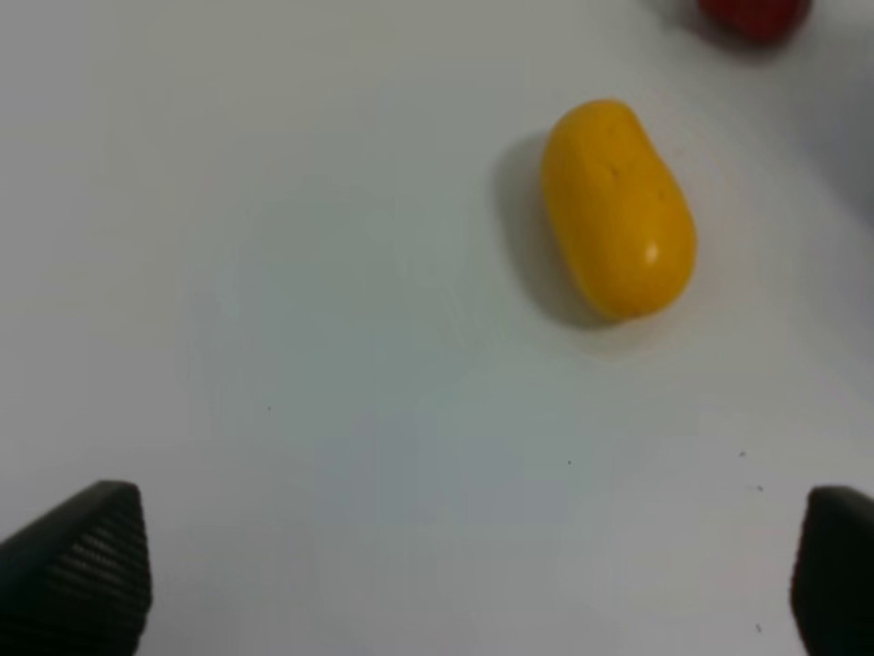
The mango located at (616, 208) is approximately fifty-eight millimetres in width.
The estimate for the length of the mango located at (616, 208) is one hundred four millimetres.
